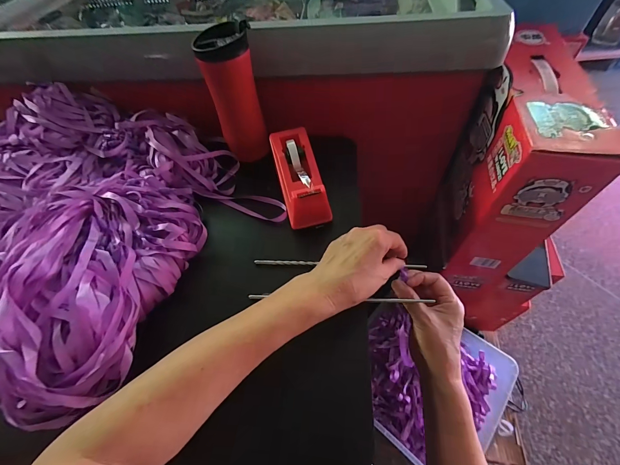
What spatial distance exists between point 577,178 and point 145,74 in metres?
1.080

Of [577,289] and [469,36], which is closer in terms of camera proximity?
[469,36]

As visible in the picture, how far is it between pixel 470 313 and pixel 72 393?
0.906 m

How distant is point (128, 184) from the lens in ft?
1.339

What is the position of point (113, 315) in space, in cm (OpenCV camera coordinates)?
(-20.5, 8.7, 29.6)

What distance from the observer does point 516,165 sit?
0.346 m

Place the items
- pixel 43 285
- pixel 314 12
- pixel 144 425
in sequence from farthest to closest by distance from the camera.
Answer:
pixel 314 12 > pixel 43 285 > pixel 144 425

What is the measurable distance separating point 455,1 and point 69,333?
704mm

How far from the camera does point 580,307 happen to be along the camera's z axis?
1.100 m

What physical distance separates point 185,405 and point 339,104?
519 millimetres

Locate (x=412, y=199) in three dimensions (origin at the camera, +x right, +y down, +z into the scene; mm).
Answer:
(196, -62, 543)

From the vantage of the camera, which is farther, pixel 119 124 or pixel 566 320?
pixel 566 320

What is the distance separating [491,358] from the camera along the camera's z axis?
653 millimetres

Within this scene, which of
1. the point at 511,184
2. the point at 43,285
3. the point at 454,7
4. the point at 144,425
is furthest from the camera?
the point at 454,7

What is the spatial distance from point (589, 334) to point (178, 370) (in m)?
1.408

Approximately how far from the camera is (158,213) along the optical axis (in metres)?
0.387

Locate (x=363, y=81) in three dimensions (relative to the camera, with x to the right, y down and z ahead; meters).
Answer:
(0.101, -0.284, 0.534)

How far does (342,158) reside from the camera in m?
0.549

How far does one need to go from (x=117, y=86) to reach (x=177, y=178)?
1.071 feet

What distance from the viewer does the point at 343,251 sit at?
0.299 m

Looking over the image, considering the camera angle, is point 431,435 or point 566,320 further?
point 566,320

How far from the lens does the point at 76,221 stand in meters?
0.357

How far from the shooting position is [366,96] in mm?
537
